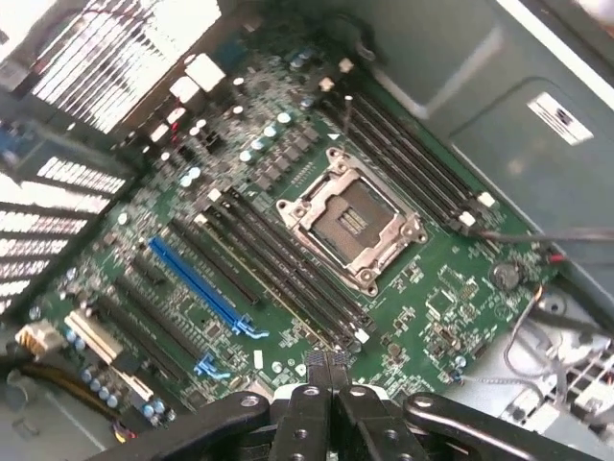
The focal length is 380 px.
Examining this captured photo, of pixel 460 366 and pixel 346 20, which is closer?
pixel 346 20

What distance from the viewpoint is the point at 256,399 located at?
0.101 m

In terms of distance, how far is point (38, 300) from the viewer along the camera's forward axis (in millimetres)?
291

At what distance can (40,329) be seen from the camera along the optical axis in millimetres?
273

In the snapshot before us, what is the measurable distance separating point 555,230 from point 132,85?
0.305 metres

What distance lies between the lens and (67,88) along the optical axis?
0.199m

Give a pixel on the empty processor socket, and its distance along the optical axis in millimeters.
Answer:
(349, 221), 290 millimeters

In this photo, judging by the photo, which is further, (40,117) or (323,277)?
(323,277)

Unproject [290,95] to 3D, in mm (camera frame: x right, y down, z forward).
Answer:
(-12, -109, 294)

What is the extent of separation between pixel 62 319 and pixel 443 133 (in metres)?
0.324

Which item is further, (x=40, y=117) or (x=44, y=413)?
(x=44, y=413)

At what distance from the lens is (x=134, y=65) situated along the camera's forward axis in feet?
0.749

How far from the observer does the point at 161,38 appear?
0.229m

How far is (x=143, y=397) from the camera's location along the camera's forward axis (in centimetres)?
27.5

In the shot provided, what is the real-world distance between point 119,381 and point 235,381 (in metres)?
0.091

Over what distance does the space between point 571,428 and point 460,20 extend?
8.99 inches

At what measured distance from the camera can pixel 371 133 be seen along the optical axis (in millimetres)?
289

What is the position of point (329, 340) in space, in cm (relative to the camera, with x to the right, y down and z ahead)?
(1.8, 7.9, 28.3)
